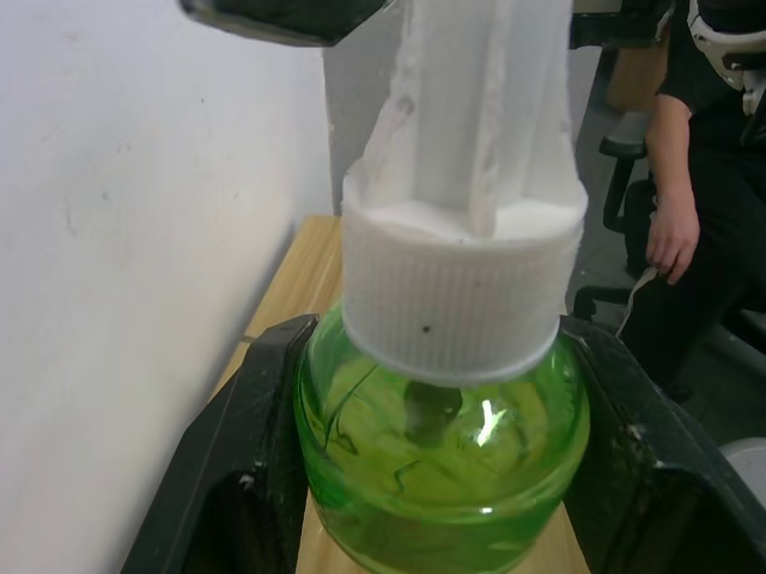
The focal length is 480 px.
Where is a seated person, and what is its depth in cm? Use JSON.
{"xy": [682, 181], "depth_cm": 85.1}
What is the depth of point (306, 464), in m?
0.068
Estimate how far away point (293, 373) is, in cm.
7.0
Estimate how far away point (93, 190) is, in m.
0.278
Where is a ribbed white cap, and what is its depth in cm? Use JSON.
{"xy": [460, 293], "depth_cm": 5.4}
